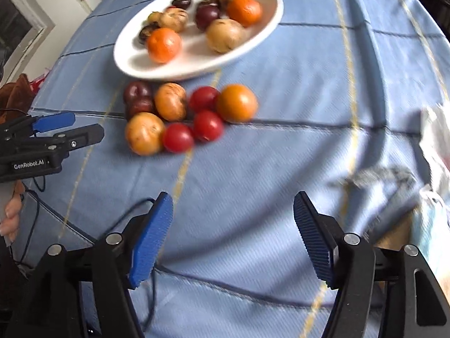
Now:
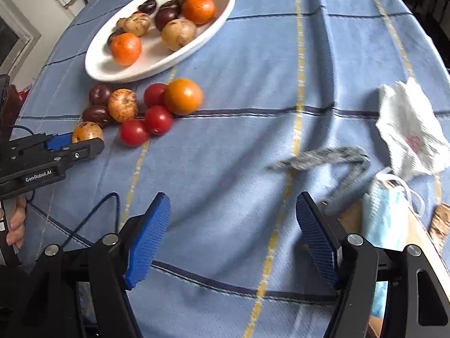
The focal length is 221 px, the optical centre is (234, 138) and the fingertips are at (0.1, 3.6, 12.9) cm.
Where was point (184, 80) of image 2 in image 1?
[239, 85]
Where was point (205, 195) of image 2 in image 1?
[261, 209]
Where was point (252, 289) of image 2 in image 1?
[308, 302]
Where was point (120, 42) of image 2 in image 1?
[158, 37]
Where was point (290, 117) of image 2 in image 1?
[347, 134]
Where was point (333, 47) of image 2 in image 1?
[381, 65]
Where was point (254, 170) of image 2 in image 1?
[315, 185]
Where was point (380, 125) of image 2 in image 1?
[423, 146]
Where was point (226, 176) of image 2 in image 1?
[284, 190]
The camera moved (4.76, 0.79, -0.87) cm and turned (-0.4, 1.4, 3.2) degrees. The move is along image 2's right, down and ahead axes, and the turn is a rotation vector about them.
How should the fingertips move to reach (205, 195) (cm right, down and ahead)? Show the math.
Same point in image 1: (261, 209)
Lens distortion: small
Corrected for the turn = (261, 209) rotated by (0.4, -1.4, -3.2) degrees = (259, 206)
Shift in x = 259 - 205 = 54 px
Pixels from centre = 259 - 234 = 25 px
Depth = (focal length · move right - pixels from centre · move ahead) / shift = (221 · 4.76 - 25 · (-0.87)) / 54 = (1051.96 - (-21.75)) / 54 = 1073.71 / 54 = 19.9 cm
Right of the camera = (x - centre x) · depth / focal length = (205 - 234) · 19.9 / 221 = -2.6 cm
Down from the camera = (y - centre y) · depth / focal length = (195 - 138) · 19.9 / 221 = 5.1 cm
Offset = (right, down, depth) - fingertips = (-2.6, 5.1, 19.9) - (0.1, 3.6, 12.9) = (-2.7, 1.5, 7.0) cm
Between the fingers? no
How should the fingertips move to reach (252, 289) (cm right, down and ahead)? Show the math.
Same point in image 1: (308, 302)
Lens distortion: too large to triangulate
Depth by eye ≈ 14.2 cm
Right of the camera ≈ 1.4 cm
Down from the camera ≈ 11.6 cm
Offset = (right, down, depth) - fingertips = (1.4, 11.6, 14.2) - (0.1, 3.6, 12.9) = (1.3, 8.0, 1.3) cm
Between the fingers? no
